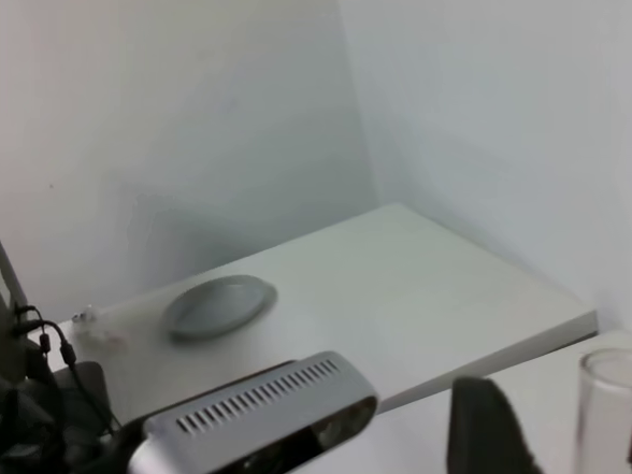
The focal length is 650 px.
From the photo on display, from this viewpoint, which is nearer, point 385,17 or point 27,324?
point 27,324

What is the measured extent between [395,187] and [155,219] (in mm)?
507

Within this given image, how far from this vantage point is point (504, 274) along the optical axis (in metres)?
0.946

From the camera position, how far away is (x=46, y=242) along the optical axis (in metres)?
1.322

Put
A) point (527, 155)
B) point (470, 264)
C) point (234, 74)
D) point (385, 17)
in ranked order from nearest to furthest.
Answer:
point (527, 155) → point (470, 264) → point (385, 17) → point (234, 74)

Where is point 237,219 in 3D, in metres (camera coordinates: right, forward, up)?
(-0.172, 1.420, 0.038)

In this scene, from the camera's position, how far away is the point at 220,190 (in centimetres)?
138.8

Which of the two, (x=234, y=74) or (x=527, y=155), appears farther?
(x=234, y=74)

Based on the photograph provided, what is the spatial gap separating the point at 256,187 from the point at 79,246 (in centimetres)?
38.6

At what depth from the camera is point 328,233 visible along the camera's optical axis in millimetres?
1235

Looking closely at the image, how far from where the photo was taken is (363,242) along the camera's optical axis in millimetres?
1164

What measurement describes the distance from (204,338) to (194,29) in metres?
0.617

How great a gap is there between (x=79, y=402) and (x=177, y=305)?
0.277m

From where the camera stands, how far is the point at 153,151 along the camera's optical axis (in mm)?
1319

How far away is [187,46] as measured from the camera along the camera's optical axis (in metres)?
1.271

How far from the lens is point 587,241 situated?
0.782 meters

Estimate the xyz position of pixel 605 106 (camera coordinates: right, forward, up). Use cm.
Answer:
(29.3, 67.7, 13.1)

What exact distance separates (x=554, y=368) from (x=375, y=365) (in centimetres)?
20.8

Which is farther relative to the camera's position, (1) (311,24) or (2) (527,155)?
(1) (311,24)

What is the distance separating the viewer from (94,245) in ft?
4.433

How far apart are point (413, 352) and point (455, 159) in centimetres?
36.5

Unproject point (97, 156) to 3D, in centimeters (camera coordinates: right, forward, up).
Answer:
(-43.1, 129.1, 15.9)

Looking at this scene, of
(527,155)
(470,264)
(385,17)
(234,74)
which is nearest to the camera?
(527,155)
